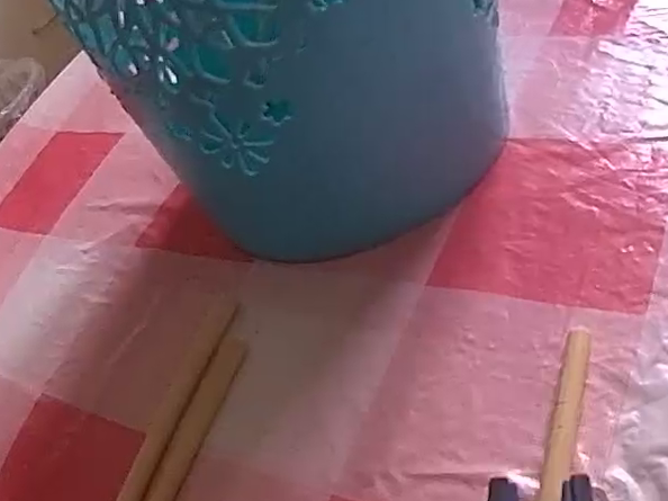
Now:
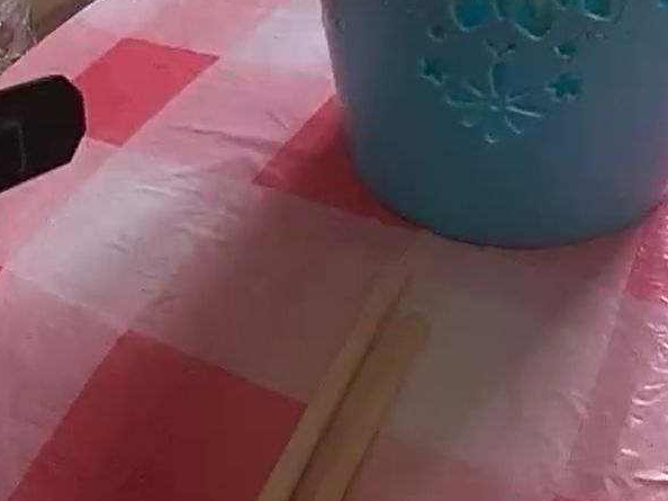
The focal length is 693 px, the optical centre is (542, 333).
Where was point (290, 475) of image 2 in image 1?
[134, 499]
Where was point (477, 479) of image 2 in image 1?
[268, 487]
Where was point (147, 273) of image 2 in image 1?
[56, 343]
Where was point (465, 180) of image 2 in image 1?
[256, 211]
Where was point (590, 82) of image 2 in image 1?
[297, 100]
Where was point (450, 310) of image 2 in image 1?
[266, 331]
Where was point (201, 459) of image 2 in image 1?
[80, 493]
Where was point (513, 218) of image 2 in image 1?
[311, 234]
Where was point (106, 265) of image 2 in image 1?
[29, 342]
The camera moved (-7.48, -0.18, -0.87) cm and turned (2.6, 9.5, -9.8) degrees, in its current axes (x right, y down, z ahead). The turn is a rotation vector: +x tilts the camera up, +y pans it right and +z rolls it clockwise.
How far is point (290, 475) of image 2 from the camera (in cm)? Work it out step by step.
In image 1: (134, 499)
Lens distortion: too large to triangulate
Depth by eye ~ 13.0 cm
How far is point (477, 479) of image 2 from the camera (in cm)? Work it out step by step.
In image 1: (268, 487)
Lens distortion: too large to triangulate
Depth by eye ~ 13.6 cm
